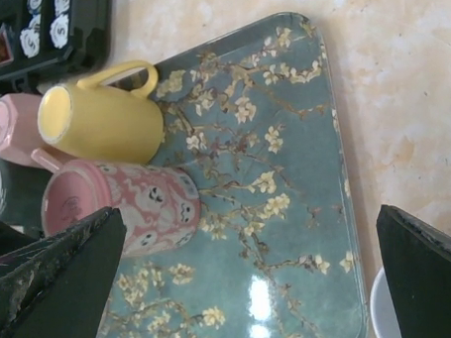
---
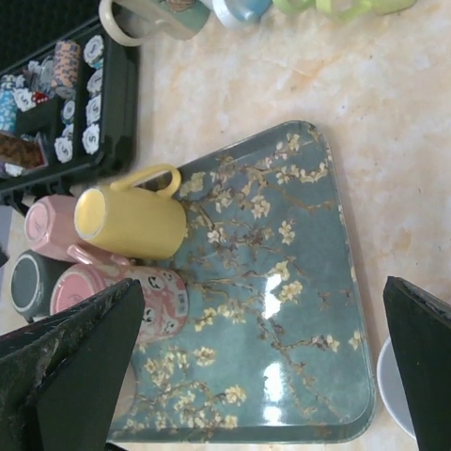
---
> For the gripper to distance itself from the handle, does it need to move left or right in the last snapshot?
right
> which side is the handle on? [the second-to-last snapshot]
left
